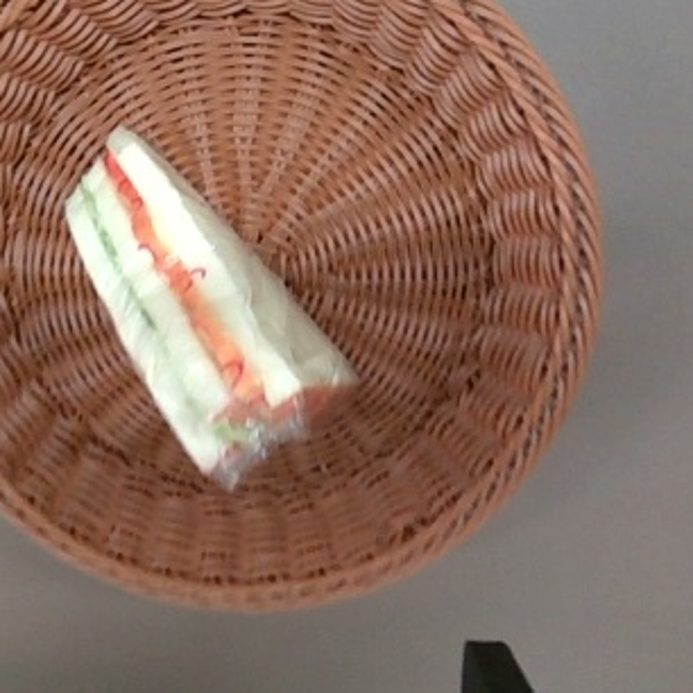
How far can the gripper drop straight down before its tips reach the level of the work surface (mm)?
264 mm

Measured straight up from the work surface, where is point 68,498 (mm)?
40 mm

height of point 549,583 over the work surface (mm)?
0 mm

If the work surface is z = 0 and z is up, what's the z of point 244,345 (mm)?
115 mm

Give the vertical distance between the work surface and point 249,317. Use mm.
109 mm

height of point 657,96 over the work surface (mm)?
0 mm

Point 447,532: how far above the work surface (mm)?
54 mm

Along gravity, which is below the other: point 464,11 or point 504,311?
point 504,311

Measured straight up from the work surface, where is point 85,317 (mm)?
15 mm

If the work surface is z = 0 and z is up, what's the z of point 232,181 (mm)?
18 mm

